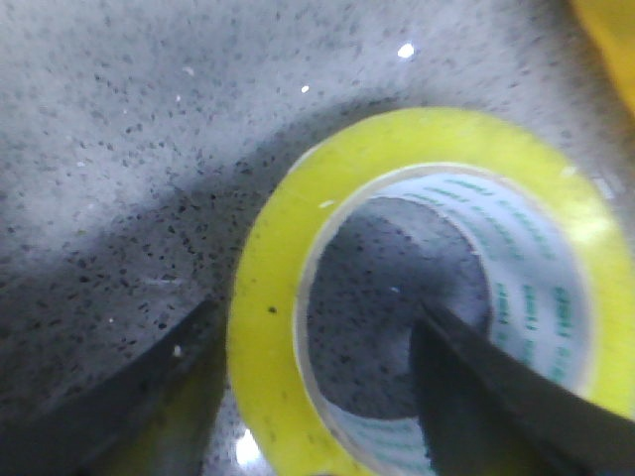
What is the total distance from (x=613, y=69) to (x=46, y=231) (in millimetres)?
201

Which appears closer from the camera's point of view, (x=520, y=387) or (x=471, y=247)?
(x=520, y=387)

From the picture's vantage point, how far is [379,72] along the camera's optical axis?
172 millimetres

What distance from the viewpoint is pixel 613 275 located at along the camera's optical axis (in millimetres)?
130

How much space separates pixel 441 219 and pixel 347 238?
1.35 inches

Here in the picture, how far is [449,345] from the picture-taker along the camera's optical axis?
0.094 metres

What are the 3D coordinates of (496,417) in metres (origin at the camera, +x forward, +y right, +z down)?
(0.072, 0.026, 0.029)

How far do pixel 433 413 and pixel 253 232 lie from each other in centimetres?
5.6

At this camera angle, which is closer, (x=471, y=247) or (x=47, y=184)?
(x=47, y=184)

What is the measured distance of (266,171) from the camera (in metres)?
0.161

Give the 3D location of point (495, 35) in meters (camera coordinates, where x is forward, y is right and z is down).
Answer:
(0.181, 0.065, -0.067)

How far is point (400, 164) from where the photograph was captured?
12.2 cm

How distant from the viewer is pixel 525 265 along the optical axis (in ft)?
0.486

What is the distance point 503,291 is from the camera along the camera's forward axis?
0.535 feet

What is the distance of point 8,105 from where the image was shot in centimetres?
14.8

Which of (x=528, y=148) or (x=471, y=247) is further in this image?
(x=471, y=247)

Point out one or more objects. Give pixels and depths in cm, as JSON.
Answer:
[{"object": "yellow tape roll", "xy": [269, 298], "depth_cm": 11.2}]

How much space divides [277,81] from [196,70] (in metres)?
0.026
